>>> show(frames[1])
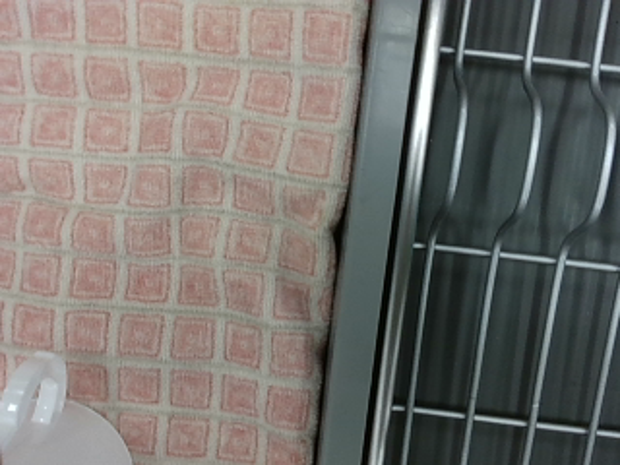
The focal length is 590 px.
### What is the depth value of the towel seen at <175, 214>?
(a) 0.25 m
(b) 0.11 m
(a)

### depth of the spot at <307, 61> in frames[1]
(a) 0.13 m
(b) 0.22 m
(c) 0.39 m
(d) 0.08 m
(b)

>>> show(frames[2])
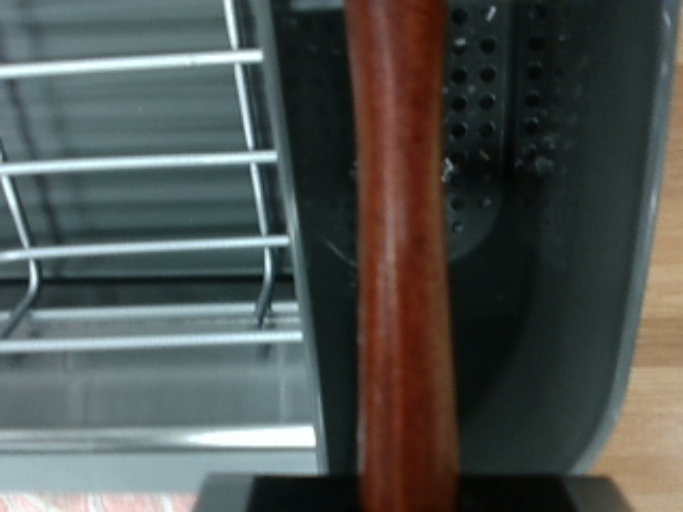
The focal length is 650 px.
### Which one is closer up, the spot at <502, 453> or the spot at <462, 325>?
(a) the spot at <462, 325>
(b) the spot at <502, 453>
(b)

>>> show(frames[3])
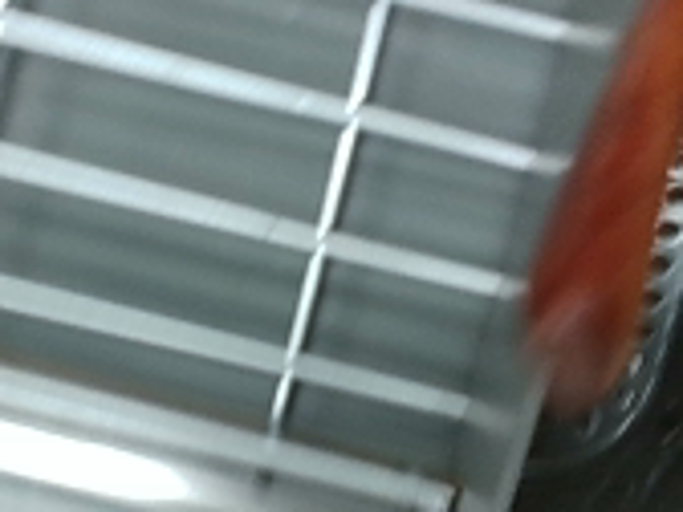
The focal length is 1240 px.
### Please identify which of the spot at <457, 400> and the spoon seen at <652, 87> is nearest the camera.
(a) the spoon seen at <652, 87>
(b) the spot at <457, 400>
(a)

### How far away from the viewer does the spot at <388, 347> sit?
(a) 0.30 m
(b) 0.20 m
(a)

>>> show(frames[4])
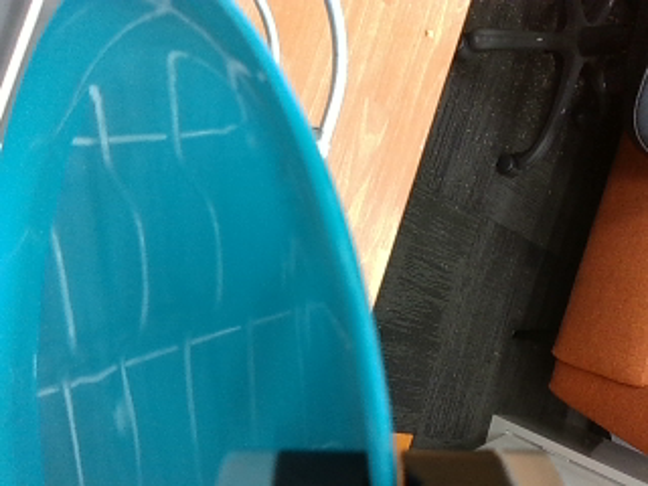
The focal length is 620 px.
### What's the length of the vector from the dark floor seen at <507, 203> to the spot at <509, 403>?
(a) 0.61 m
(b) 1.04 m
(a)

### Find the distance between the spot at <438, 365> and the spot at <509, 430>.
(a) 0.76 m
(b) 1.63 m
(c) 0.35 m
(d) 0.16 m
(c)

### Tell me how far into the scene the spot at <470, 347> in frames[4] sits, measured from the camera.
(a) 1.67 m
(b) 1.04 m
(a)

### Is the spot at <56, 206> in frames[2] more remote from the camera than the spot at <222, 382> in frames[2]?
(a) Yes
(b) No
(a)

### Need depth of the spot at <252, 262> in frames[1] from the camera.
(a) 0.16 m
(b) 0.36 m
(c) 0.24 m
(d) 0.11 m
(c)

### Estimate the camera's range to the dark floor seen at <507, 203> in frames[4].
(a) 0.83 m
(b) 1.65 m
(b)

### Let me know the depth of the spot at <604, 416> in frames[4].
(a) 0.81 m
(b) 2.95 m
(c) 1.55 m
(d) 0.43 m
(c)

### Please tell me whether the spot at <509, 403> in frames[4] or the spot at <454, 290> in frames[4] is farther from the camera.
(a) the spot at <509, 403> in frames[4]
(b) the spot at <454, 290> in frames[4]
(a)

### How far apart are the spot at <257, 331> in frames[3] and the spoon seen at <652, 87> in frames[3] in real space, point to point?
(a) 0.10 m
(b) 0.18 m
(b)

